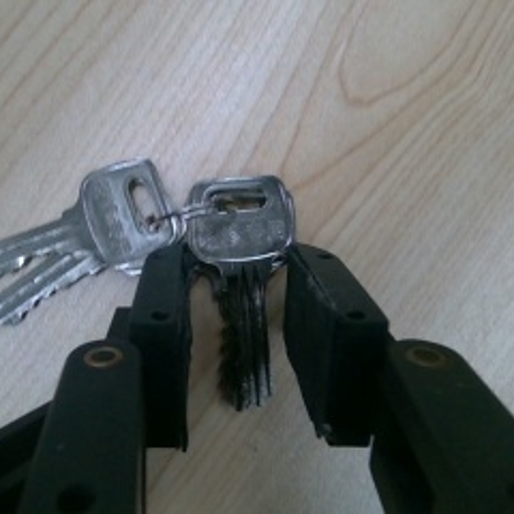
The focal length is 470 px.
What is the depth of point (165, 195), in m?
0.112
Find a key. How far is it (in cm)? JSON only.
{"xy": [243, 219], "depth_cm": 9.3}
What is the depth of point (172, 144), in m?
0.113
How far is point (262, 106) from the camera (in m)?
0.114
